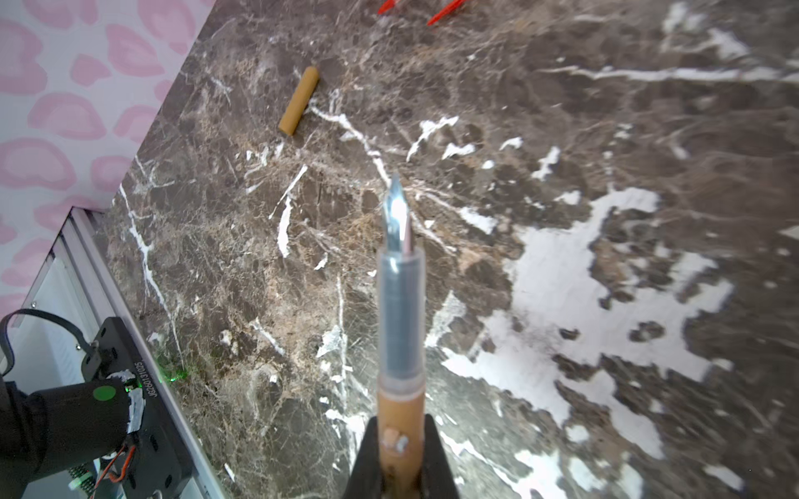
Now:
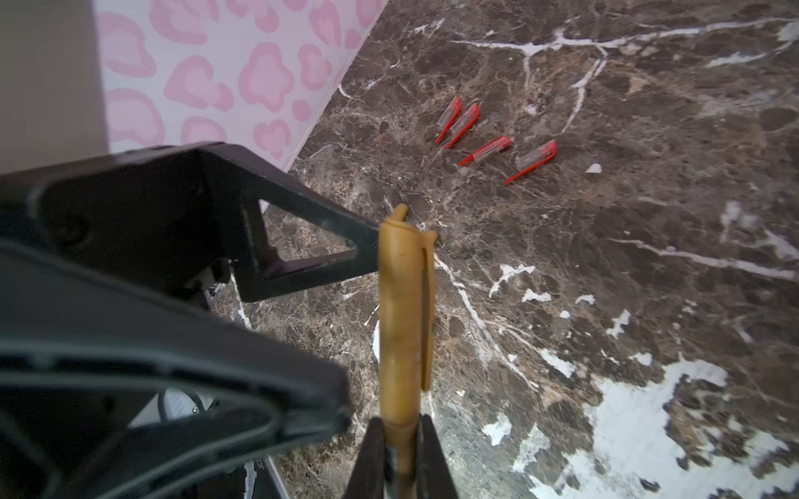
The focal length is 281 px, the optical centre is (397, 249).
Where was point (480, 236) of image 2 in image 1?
[400, 93]
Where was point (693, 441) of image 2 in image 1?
[617, 278]
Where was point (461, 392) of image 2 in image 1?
[372, 272]
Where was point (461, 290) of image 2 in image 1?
[376, 158]
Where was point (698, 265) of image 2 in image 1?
[635, 83]
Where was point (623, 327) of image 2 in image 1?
[551, 167]
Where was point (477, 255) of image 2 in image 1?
[396, 116]
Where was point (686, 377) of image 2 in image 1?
[614, 209]
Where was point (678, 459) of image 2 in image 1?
[600, 300]
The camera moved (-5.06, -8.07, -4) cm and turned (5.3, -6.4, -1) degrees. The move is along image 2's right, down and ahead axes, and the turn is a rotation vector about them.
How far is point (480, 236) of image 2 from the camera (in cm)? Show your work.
Same point in image 1: (400, 93)
Lens distortion: small, but non-square pixels can throw off triangulation
Estimated depth ≈ 26.6 cm
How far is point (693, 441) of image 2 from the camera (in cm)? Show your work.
Same point in image 1: (617, 278)
Lens distortion: small, but non-square pixels can throw off triangulation
Estimated depth ≈ 17.0 cm
